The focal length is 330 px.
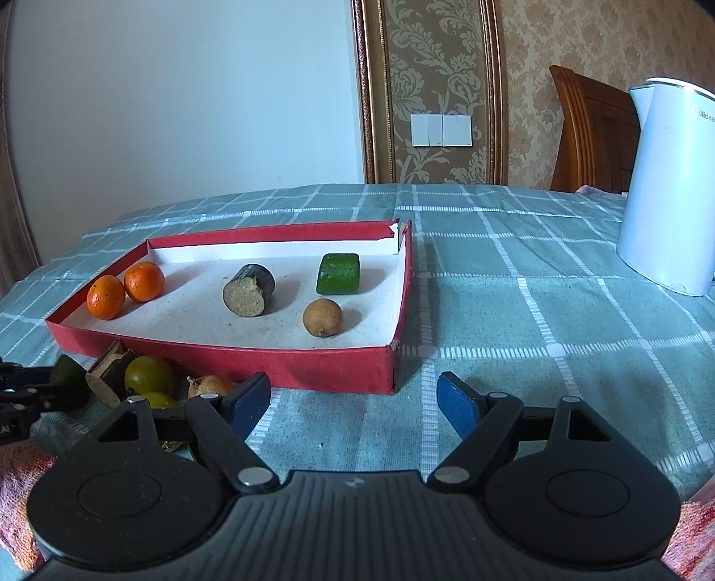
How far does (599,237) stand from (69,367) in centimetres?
57.9

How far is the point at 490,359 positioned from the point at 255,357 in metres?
0.14

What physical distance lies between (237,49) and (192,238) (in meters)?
0.69

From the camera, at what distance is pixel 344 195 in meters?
0.55

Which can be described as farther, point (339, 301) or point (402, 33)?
point (402, 33)

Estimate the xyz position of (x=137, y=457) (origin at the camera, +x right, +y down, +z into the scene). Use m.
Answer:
(-0.046, 0.033, 0.054)

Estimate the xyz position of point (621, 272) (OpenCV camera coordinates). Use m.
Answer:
(0.291, -0.029, 0.277)

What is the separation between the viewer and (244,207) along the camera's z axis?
1.869 ft

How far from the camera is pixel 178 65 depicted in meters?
0.67

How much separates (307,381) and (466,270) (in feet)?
0.63

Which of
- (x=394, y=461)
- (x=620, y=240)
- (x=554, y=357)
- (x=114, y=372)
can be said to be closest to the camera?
(x=394, y=461)

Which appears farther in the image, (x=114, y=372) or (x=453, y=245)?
(x=453, y=245)

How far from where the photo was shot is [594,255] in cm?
31.2

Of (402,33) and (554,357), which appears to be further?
(402,33)

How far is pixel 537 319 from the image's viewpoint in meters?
0.23

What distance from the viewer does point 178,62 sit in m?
0.66

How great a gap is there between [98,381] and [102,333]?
4.5 cm

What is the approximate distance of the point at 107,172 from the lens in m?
0.77

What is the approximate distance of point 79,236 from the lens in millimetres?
844

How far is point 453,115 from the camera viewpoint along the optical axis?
0.76 m

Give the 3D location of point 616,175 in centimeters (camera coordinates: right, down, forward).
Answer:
(87.2, -41.3, 80.3)

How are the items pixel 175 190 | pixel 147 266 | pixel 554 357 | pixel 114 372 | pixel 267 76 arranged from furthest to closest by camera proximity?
pixel 175 190, pixel 267 76, pixel 147 266, pixel 554 357, pixel 114 372

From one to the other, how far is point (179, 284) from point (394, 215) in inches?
11.39
